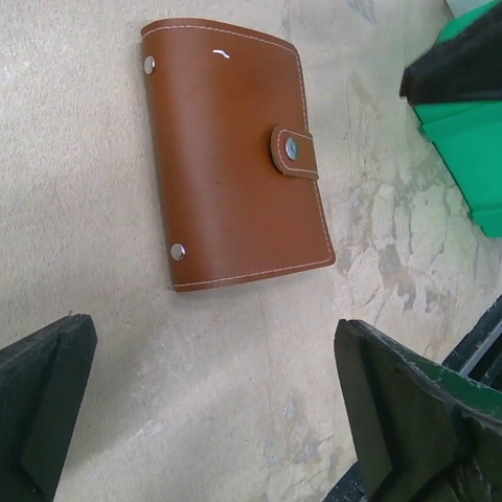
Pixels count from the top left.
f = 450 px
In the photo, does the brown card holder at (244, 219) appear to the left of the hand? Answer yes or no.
no

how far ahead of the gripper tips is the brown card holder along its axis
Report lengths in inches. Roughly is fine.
It's 2 inches.

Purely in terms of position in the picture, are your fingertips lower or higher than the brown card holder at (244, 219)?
In the picture, the fingertips appear lower than the brown card holder at (244, 219).

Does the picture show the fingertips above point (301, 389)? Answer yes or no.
Yes.

